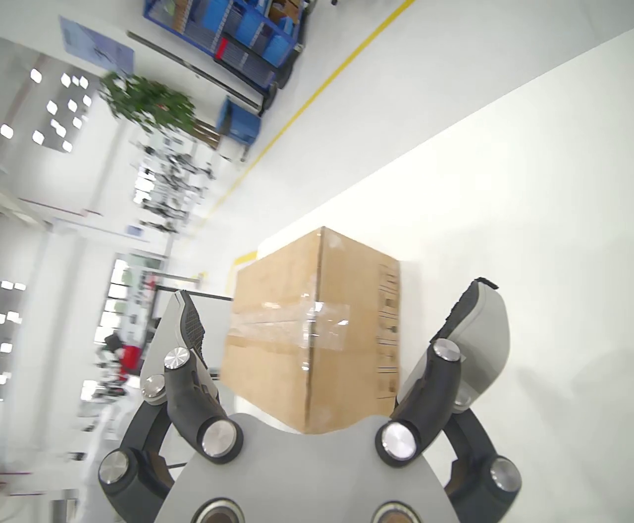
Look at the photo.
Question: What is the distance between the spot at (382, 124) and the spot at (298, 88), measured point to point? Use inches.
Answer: approx 76.5 inches

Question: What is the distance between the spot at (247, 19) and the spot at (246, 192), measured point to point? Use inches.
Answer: approx 80.9 inches

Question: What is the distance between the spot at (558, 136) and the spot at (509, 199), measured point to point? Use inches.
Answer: approx 3.4 inches

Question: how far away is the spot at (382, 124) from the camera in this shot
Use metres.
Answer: About 1.421 metres from the camera.

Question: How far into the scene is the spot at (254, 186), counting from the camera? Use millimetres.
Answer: Looks like 3167 millimetres.

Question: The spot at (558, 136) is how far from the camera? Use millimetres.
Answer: Maybe 245 millimetres.

